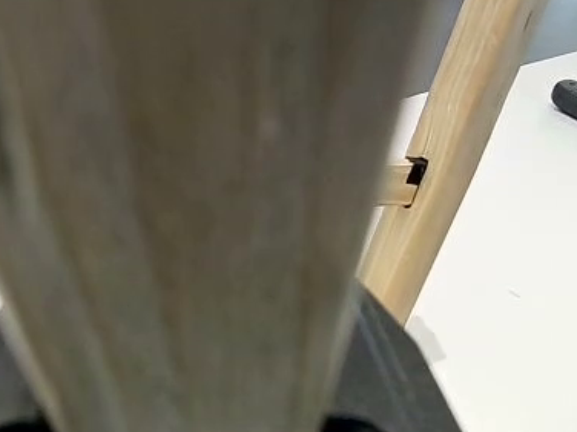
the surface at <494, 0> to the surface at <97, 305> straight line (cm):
17.8
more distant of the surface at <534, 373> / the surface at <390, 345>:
surface at <534, 373>
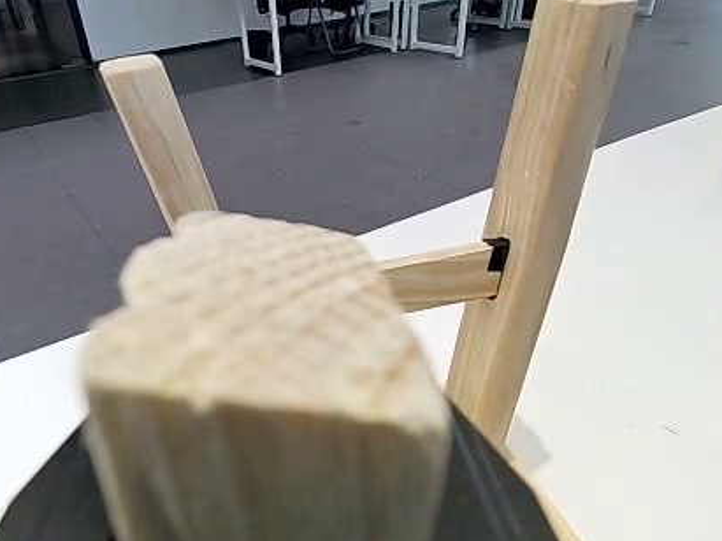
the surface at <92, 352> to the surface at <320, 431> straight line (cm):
2.4
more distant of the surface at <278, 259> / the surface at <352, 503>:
surface at <278, 259>
